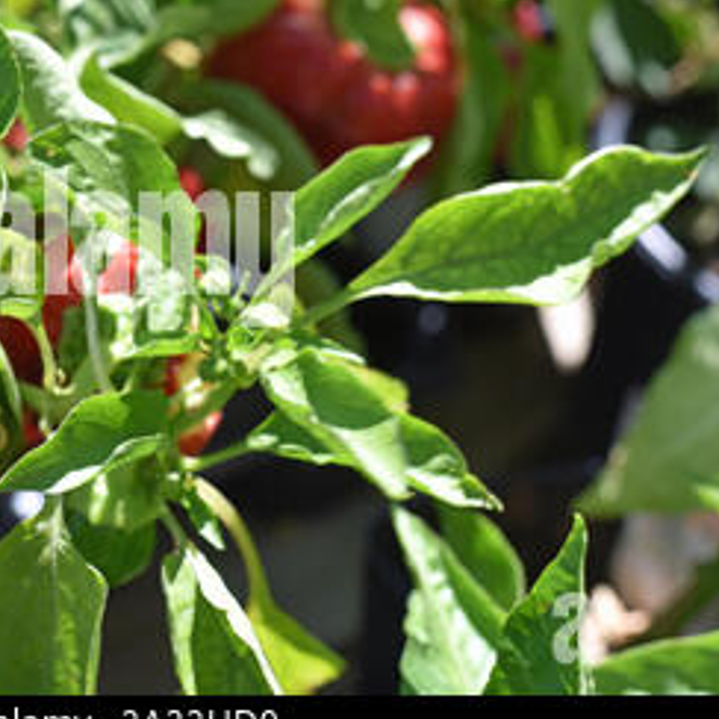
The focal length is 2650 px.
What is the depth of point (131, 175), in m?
0.625
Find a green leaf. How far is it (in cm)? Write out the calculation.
Location: (531, 234)
Endpoints: (349, 296), (696, 169)
Size in the image = √((696 − 349)² + (296 − 169)²) = 370 px
Actual size ≈ 8.8 cm
Distance from the camera = focal length × actual size ÷ size in the image = 2650 × 8.8 ÷ 370 = 63.0 cm
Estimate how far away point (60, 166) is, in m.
0.615
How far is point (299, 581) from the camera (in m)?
0.943
